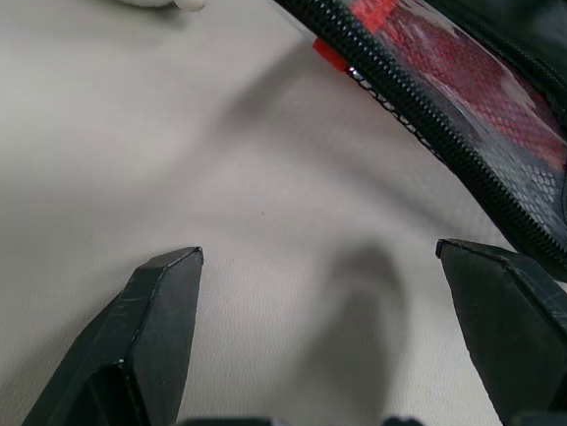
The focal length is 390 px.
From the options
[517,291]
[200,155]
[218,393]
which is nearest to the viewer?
[517,291]

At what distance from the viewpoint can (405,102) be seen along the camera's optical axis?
8.9cm

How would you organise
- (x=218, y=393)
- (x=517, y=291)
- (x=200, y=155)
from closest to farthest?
(x=517, y=291)
(x=218, y=393)
(x=200, y=155)

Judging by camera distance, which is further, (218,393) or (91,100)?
(91,100)

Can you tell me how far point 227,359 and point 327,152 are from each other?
7.8 centimetres

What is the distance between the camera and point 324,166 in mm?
136

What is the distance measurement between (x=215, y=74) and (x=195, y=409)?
0.118 metres

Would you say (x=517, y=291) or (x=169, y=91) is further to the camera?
(x=169, y=91)

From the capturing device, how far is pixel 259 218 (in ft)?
0.393

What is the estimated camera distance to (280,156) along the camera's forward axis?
0.442 feet

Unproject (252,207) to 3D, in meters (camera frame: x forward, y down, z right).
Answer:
(0.121, -0.002, -0.010)

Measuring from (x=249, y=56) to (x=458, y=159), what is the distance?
0.334 ft

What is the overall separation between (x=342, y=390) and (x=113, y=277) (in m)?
0.066

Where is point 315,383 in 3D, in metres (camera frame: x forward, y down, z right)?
(0.098, 0.043, 0.008)

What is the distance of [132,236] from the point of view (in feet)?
0.358

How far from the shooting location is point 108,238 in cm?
10.7

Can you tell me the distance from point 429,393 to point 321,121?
97mm

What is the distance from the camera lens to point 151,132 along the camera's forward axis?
5.12 inches

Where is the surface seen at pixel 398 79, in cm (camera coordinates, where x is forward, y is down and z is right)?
(8.7, -3.0, 2.6)

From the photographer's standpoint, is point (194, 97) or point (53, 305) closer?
point (53, 305)

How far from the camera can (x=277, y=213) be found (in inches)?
4.80

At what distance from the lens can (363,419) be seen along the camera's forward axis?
96mm

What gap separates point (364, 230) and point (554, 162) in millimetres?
78
